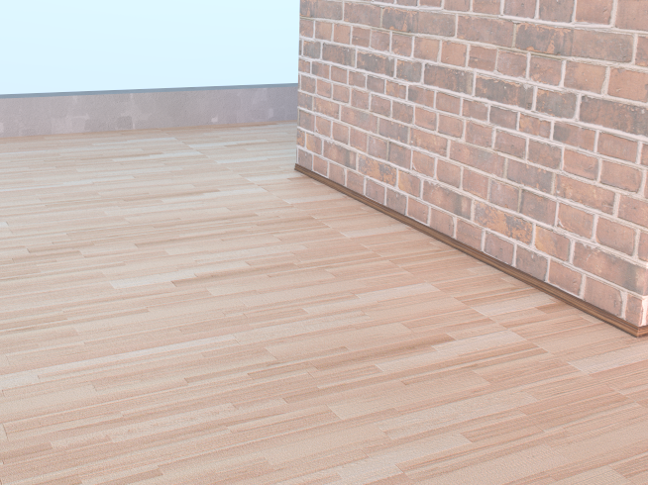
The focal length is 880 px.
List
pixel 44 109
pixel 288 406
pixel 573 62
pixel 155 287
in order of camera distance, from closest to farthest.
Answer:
pixel 288 406 → pixel 573 62 → pixel 155 287 → pixel 44 109

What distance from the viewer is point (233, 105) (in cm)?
350

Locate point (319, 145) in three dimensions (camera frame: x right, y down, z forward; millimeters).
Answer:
(-13, -293, 2623)

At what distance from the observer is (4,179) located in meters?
2.55

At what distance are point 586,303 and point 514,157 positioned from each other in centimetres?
34

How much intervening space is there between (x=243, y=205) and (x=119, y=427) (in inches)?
46.1

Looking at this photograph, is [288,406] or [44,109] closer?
[288,406]

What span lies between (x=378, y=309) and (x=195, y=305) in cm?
35

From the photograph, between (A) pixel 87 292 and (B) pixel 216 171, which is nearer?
(A) pixel 87 292

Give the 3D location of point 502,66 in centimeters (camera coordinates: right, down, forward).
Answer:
(38, -37, 184)

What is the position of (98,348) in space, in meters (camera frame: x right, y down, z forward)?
(-0.38, 0.18, 1.49)

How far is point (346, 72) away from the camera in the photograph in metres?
2.43

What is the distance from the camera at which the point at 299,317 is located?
165 cm

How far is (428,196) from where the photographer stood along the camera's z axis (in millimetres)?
2146

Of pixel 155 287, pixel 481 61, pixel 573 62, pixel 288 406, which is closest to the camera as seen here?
pixel 288 406

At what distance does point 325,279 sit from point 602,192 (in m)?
0.58

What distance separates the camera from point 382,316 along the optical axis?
1.66 meters

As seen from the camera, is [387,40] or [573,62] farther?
[387,40]

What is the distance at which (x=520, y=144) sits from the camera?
1821mm

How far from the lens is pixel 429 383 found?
141cm

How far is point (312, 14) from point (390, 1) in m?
0.43

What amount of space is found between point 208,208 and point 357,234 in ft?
1.42
